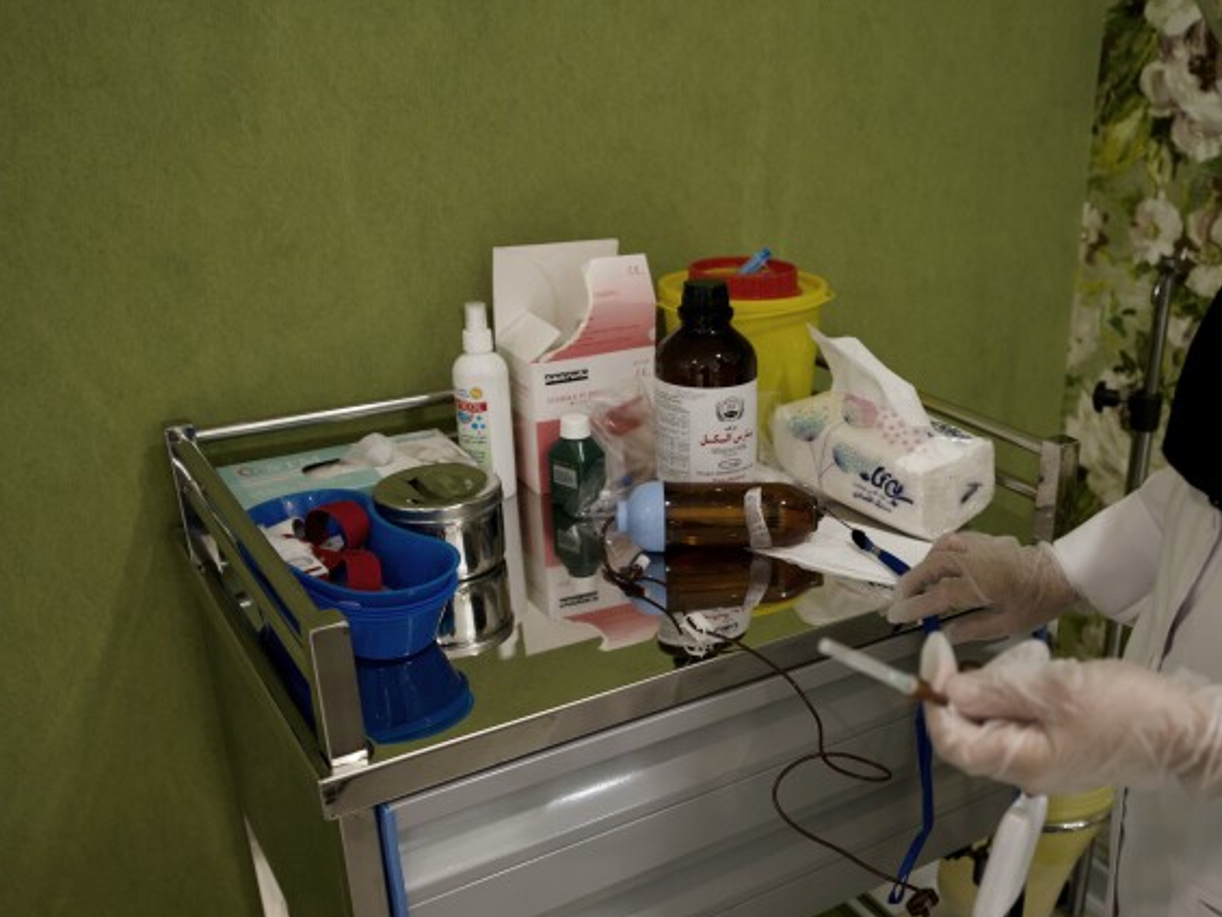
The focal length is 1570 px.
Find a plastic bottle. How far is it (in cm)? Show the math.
Location: (719, 513)
Endpoints: (617, 515), (820, 513)
Apparent size = √((820 - 617)² + (515 - 513)²) = 203 px
Actual size ≈ 16.4 cm
Distance = focal length · actual size / apparent size = 1570 · 16.4 / 203 = 126.8 cm
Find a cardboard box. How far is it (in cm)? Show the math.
Location: (569, 338)
Endpoints: (539, 494), (591, 241)
Apparent size = √((591 - 539)² + (494 - 241)²) = 258 px
Actual size ≈ 21.9 cm
Distance = focal length · actual size / apparent size = 1570 · 21.9 / 258 = 133.3 cm
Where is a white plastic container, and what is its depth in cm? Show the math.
Location: (485, 401)
Endpoints: (470, 301), (507, 498)
Apparent size = √((507 - 470)² + (498 - 301)²) = 200 px
Actual size ≈ 16.4 cm
Distance = focal length · actual size / apparent size = 1570 · 16.4 / 200 = 128.7 cm
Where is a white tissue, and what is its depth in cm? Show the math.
Location: (881, 446)
Endpoints: (803, 399), (980, 511)
Apparent size = √((980 - 803)² + (511 - 399)²) = 209 px
Actual size ≈ 17.6 cm
Distance = focal length · actual size / apparent size = 1570 · 17.6 / 209 = 132.2 cm
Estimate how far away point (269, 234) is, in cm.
127.1
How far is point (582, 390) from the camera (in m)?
1.323
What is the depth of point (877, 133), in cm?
160.8
